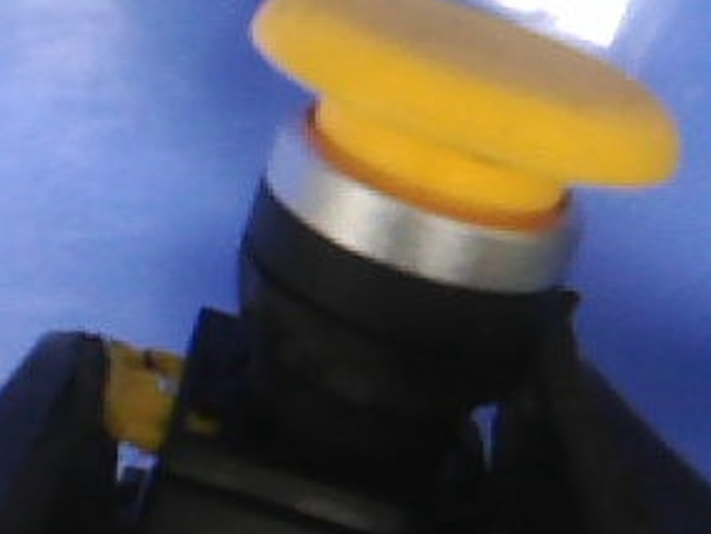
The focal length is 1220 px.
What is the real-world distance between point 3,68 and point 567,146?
0.078 meters

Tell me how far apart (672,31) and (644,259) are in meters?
0.029

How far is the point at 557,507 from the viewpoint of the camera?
10.4cm

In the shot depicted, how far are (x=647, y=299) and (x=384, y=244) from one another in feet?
0.212

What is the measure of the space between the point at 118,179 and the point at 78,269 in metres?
0.013

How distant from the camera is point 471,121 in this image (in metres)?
0.104

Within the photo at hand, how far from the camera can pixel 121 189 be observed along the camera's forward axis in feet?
0.509

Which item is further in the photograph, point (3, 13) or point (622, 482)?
point (3, 13)

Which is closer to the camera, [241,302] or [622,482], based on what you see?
[622,482]

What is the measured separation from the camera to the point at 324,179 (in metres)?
0.107

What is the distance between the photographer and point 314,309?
109mm

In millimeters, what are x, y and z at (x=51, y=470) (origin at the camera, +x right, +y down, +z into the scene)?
(-24, 16, 96)

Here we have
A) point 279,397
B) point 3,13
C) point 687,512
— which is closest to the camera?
point 687,512

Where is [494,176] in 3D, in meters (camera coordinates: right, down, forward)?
(0.012, -0.008, 0.109)

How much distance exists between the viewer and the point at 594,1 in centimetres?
14.9

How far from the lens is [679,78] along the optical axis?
0.152m

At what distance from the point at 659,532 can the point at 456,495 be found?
3.1 centimetres

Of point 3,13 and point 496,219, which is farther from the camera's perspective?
point 3,13

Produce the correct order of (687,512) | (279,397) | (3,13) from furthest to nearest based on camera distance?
(3,13), (279,397), (687,512)

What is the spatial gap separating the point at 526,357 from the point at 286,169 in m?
0.028

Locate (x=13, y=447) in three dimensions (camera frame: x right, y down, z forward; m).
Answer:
(-0.027, 0.014, 0.097)

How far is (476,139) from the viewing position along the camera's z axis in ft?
0.342

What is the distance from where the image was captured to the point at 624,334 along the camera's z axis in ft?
0.529
